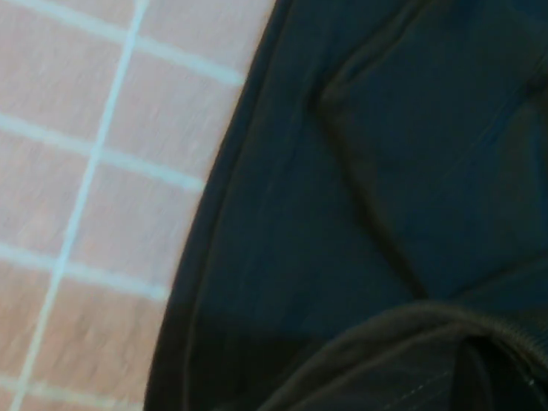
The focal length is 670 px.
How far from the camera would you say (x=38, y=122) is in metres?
0.232

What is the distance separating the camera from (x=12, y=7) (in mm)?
230

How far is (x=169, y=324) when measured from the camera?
0.237m

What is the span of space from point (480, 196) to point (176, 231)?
0.116 meters

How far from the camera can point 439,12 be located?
0.842ft

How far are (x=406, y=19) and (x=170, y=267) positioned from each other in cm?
12.8

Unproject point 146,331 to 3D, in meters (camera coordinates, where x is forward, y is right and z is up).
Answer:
(0.239, -0.046, -0.045)

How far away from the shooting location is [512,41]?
0.261m

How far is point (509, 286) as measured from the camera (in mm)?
253

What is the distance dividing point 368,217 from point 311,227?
0.072 ft

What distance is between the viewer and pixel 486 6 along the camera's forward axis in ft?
0.858

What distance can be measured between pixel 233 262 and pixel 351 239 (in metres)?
0.045

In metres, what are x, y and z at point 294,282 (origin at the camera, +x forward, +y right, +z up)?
(0.243, 0.008, -0.028)

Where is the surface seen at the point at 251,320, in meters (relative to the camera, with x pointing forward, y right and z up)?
(0.240, -0.008, -0.041)

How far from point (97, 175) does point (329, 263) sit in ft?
0.293

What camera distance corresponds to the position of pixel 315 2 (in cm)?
25.2

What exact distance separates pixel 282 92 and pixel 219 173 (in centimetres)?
3.8

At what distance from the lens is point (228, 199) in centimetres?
24.2
